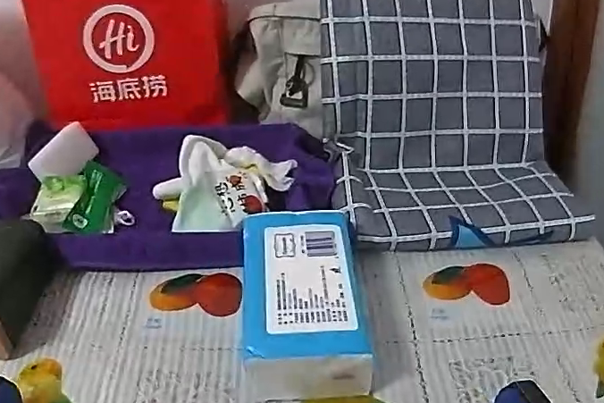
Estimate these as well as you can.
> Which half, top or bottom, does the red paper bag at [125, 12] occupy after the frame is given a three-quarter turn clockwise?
bottom
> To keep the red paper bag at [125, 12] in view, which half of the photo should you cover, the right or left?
right
